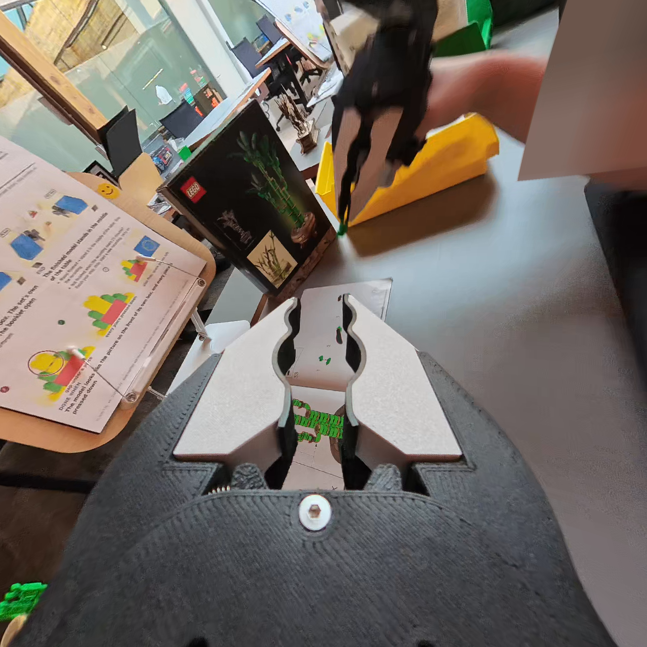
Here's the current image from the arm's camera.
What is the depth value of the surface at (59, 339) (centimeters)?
32.9cm
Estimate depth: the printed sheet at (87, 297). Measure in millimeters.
355mm
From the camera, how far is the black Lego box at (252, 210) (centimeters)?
43.7cm
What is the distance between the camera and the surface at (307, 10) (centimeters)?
101.6cm
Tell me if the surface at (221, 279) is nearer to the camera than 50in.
nope
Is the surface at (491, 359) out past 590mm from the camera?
nope
